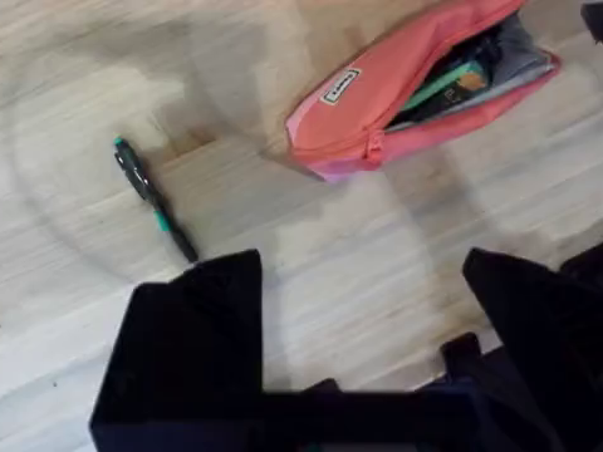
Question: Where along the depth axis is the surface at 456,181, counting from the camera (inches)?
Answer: Roughly 19.6 inches from the viewpoint.

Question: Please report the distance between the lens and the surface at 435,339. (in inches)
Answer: The camera is 21.4 inches from the surface at 435,339.

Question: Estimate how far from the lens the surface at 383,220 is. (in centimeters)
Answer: The camera is 48.4 centimeters from the surface at 383,220.

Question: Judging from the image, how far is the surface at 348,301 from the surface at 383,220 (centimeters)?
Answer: Straight line: 9.5 centimeters.

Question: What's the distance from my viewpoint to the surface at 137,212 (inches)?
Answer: 16.1 inches, roughly.

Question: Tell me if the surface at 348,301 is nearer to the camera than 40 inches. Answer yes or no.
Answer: yes

